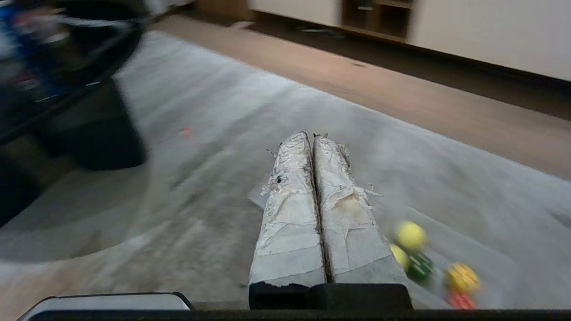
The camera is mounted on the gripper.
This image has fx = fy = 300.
Estimate depth: the surface at (255, 40). Answer in a sentence. By my estimate, the surface at (255, 40) is 167.4 cm from the camera.
How far is the red die seen at (457, 300) away from the yellow die seen at (462, 276)? Answer in a sentence. Taking depth into account, the red die seen at (457, 300) and the yellow die seen at (462, 276) are 5.0 cm apart.
If I'm looking through this camera, how far away is the red die seen at (457, 300)? Answer in a sentence. The photo places the red die seen at (457, 300) at a depth of 61.7 cm.
Camera distance of the yellow die seen at (462, 276)? Answer in a sentence. From the viewpoint of this photo, the yellow die seen at (462, 276) is 63.2 cm away.
How far is the surface at (494, 276) from me, looking through this camera? Answer in a sentence. Relative to the camera, the surface at (494, 276) sits at a depth of 67.1 cm.
Quick one: the dark green die seen at (420, 265) or the surface at (153, 30), which is farther out from the camera? Answer in a sentence. Ranking the surface at (153, 30) and the dark green die seen at (420, 265) by depth, the farther comes out as the surface at (153, 30).
which is deeper the surface at (50, 227) or the surface at (478, 52)
Answer in a sentence. Given the surface at (50, 227) and the surface at (478, 52), the farther one from the lens is the surface at (478, 52).
Looking at this photo, what's the depth of the surface at (255, 33)? Answer in a sentence. The camera depth at the surface at (255, 33) is 174.2 cm.
